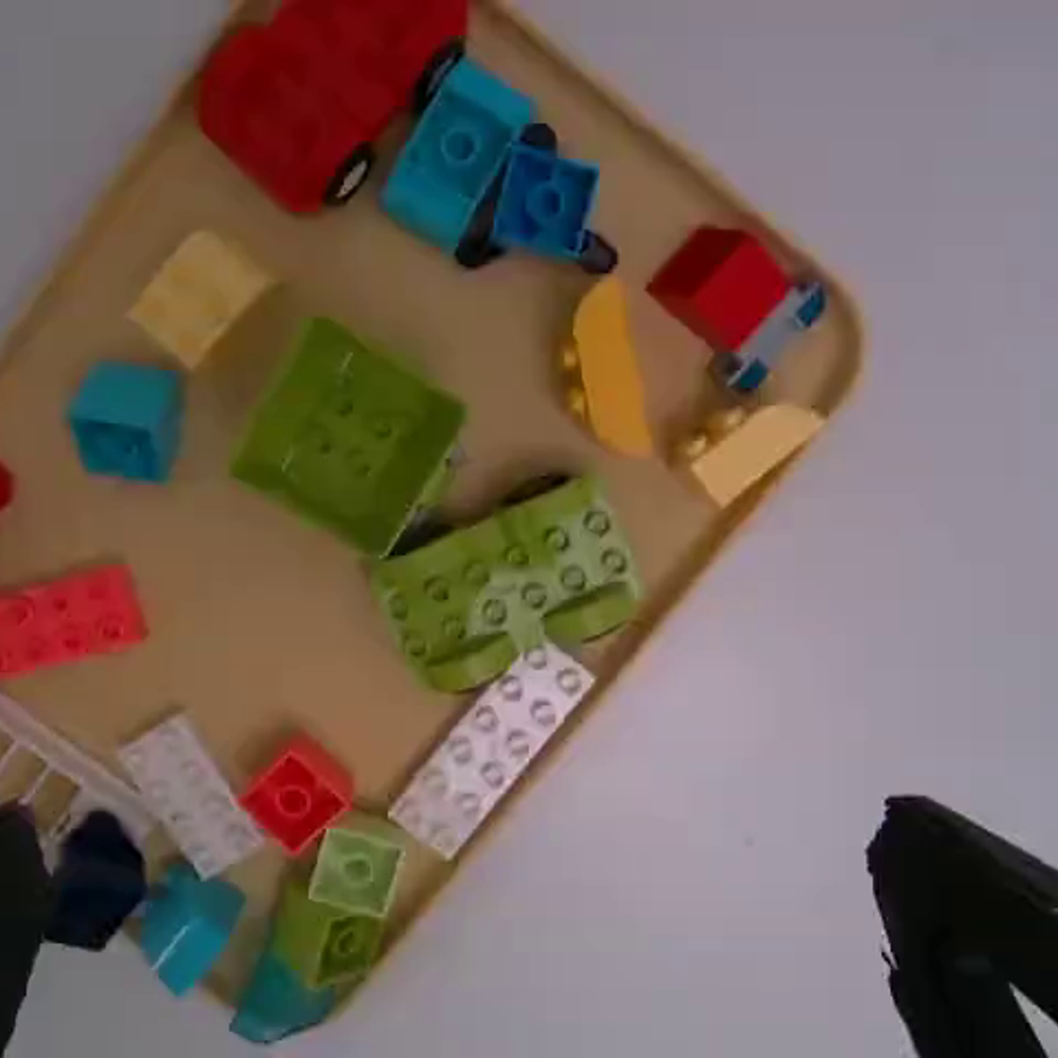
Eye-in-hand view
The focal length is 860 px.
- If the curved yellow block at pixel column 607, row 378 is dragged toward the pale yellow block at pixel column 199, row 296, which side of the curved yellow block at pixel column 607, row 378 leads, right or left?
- left
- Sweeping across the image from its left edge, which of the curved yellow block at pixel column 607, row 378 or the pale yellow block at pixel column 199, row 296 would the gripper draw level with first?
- the pale yellow block
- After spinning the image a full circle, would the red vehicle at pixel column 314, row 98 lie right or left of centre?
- left
